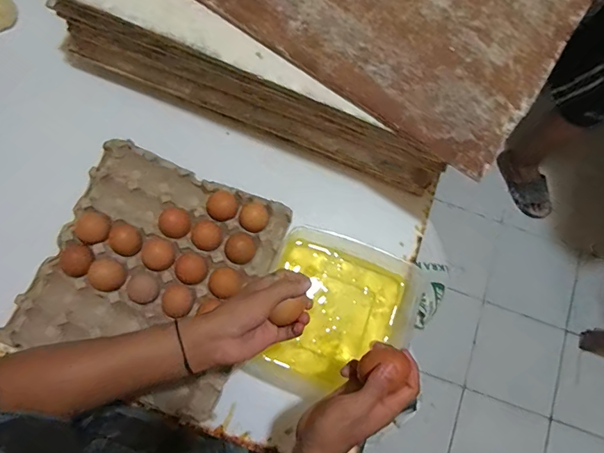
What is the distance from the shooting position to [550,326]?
140.2 cm

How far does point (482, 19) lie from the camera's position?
0.559 metres

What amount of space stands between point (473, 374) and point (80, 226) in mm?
1277

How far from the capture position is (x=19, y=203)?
945 mm

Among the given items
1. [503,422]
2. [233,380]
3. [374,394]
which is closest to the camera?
[374,394]

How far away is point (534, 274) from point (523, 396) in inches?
16.05

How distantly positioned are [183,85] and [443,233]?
1090 mm

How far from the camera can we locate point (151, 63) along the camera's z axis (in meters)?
0.613

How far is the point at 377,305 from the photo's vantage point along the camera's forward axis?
0.601 m

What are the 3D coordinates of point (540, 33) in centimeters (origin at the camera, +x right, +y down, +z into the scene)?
(31.0, -25.2, 55.8)

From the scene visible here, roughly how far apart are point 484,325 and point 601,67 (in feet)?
2.667

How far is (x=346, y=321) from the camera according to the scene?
590mm

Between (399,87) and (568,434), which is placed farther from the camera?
(568,434)

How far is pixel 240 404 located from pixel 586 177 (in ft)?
4.864

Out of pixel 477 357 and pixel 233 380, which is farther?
pixel 477 357

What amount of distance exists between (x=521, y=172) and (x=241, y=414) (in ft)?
4.618

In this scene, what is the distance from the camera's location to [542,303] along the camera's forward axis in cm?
142.0

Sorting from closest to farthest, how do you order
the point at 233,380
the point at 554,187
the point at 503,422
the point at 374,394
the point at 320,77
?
the point at 374,394
the point at 320,77
the point at 233,380
the point at 503,422
the point at 554,187

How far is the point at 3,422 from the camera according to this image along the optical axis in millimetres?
280

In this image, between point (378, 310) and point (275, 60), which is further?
point (378, 310)

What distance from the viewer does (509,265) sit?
1467 millimetres

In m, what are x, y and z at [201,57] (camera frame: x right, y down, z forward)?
(-0.129, -0.216, 0.531)

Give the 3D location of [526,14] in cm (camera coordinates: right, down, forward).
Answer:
(29.6, -28.0, 56.6)
